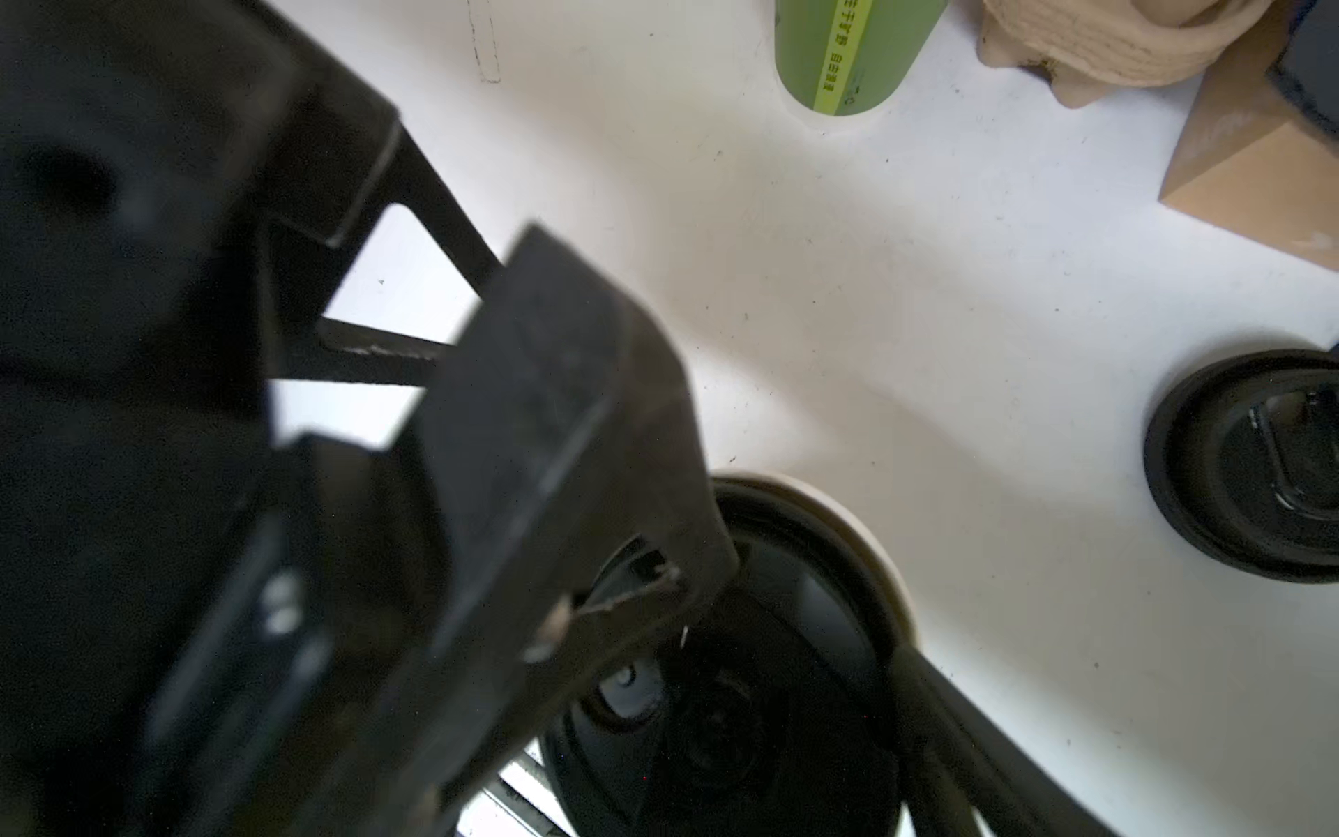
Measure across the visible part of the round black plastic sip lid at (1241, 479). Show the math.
Real size ~ 8.3 cm
Edges: (1241, 356), (1241, 568)
Apparent size = 568 - 356 = 212 px
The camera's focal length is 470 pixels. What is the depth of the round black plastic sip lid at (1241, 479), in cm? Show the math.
Distance from the camera = focal length * real size / apparent size = 470 * 8.3 / 212 = 18.4 cm
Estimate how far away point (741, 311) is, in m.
0.236
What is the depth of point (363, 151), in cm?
6.3
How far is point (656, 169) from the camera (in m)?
0.248
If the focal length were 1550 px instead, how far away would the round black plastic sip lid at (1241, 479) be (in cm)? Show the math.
Distance from the camera = focal length * real size / apparent size = 1550 * 8.3 / 212 = 60.7 cm
